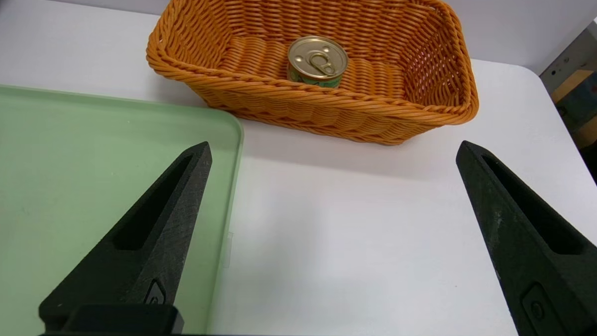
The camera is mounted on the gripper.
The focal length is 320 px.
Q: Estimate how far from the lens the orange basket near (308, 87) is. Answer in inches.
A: Maybe 10.5 inches.
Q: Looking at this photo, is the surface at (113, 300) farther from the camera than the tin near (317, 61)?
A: no
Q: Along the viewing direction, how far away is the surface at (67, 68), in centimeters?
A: I'd estimate 36.8 centimeters.
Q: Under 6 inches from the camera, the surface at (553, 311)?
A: yes
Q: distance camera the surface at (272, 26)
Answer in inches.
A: I'd say 15.9 inches.
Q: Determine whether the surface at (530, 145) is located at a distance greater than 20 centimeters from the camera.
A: yes
